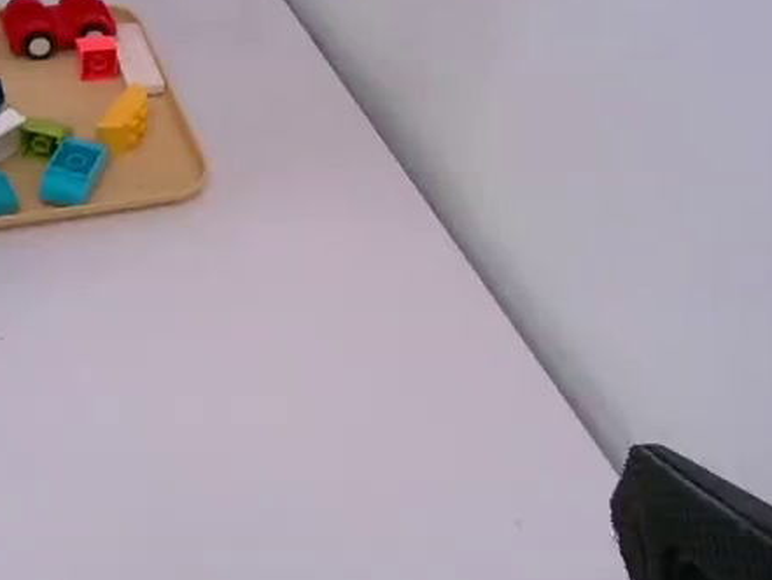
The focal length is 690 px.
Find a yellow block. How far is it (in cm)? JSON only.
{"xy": [121, 127], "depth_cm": 53.0}
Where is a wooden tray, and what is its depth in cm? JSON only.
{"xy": [165, 170], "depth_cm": 54.9}
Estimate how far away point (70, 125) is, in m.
0.561
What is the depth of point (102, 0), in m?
0.701
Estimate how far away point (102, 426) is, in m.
0.400
